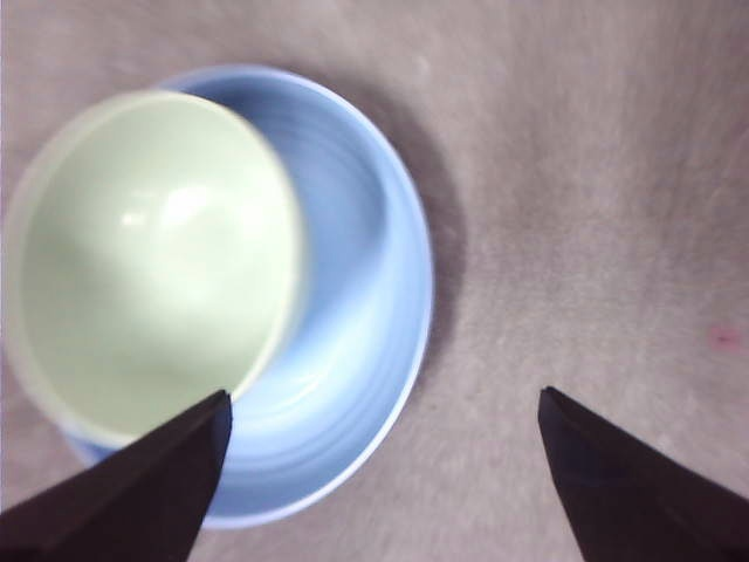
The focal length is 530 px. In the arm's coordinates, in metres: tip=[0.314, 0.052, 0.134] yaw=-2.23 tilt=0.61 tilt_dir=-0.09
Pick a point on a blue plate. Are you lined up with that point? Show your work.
Blue plate: at (325, 403)
Going straight down, the gripper lands at: (474, 382)
Error right in the image: about -0.067 m
Error up in the image: about -0.011 m
Image right, in the arm's axes = (cos(yaw), sin(yaw)) = (cos(-2.23), sin(-2.23)) = (-0.612, -0.790)
Image up, in the arm's axes = (-sin(yaw), cos(yaw)) = (0.790, -0.612)
Move = error right * image right + error up * image up = -0.067 * (-0.612, -0.790) + (-0.011) * (0.790, -0.612) = (0.032, 0.060) m
Target = tip + move = (0.314, 0.052) + (0.032, 0.060) = (0.346, 0.112) m
Length of the move = sqrt(0.032^2 + 0.060^2) = 0.068 m
Lined up (within 0.02 m)? 0.068 >= 0.02, so no
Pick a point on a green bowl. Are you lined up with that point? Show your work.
Green bowl: at (155, 258)
Going straight down, the gripper lands at: (474, 382)
Error right in the image: about -0.159 m
Error up in the image: about 0.059 m
Image right, in the arm's axes = (cos(yaw), sin(yaw)) = (cos(-2.23), sin(-2.23)) = (-0.612, -0.790)
Image up, in the arm's axes = (-sin(yaw), cos(yaw)) = (0.790, -0.612)
Move = error right * image right + error up * image up = -0.159 * (-0.612, -0.790) + 0.059 * (0.790, -0.612) = (0.144, 0.090) m
Target = tip + move = (0.314, 0.052) + (0.144, 0.090) = (0.458, 0.142) m
Length of the move = sqrt(0.144^2 + 0.090^2) = 0.170 m
Lined up (within 0.02 m)? 0.170 >= 0.02, so no
